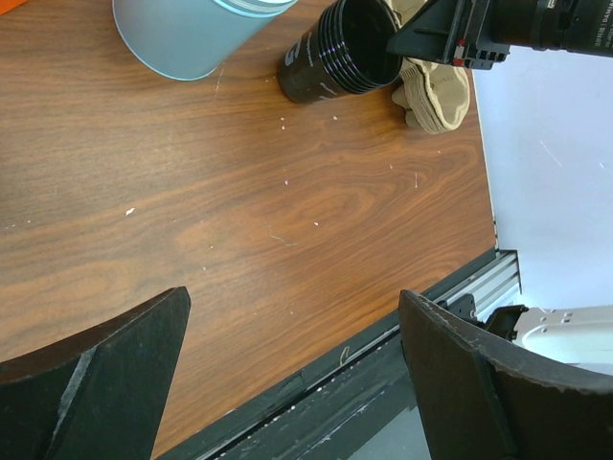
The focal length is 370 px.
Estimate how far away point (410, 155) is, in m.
0.581
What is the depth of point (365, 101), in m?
0.519
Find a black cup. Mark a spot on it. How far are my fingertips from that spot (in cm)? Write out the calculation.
Where the fingertips would meet: pixel (292, 294), depth ≈ 14.8 cm
Black cup: pixel (339, 59), depth ≈ 34.7 cm
Ahead = object depth - fingertip depth = 34.7 - 14.8 = 19.9 cm
Right of the fingertips ≈ 3.3 cm
Down from the fingertips ≈ -18.6 cm
Total distance = √(ahead² + right² + down²) = √(19.9² + 3.3² + (-18.6)²) = 27.4 cm
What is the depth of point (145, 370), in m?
0.108
